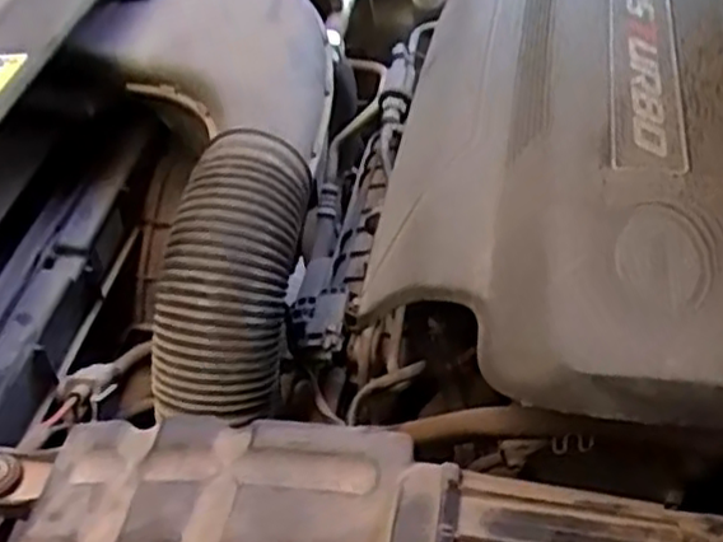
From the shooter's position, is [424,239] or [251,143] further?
[251,143]

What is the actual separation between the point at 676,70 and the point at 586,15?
0.089 m

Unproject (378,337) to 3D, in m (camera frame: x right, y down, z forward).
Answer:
(0.013, 0.050, 0.628)

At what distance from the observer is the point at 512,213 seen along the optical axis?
470 mm

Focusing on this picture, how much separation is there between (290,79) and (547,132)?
24.4 cm

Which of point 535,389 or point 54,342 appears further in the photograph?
point 54,342

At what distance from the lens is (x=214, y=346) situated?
0.677 m

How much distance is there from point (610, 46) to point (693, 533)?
336 mm

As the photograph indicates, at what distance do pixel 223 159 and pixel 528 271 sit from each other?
0.224 m

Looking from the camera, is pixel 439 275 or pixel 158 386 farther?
pixel 158 386

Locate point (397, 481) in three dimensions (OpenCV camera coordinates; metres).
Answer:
(0.017, 0.098, 0.390)

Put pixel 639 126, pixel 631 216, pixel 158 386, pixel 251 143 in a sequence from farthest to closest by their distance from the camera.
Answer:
1. pixel 158 386
2. pixel 251 143
3. pixel 639 126
4. pixel 631 216

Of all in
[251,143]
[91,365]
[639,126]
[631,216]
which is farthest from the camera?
[91,365]

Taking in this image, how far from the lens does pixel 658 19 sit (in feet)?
1.903

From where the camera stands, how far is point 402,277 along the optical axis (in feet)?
1.583

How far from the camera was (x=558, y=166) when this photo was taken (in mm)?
485

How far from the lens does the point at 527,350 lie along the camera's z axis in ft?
1.295

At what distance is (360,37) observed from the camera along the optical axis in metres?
1.026

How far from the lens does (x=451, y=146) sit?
54.3 centimetres

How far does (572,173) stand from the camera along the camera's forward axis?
477 millimetres

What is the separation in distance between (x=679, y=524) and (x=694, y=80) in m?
0.292

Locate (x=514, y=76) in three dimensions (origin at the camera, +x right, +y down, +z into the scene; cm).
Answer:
(10.5, -13.3, 57.1)

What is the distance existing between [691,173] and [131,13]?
0.452m
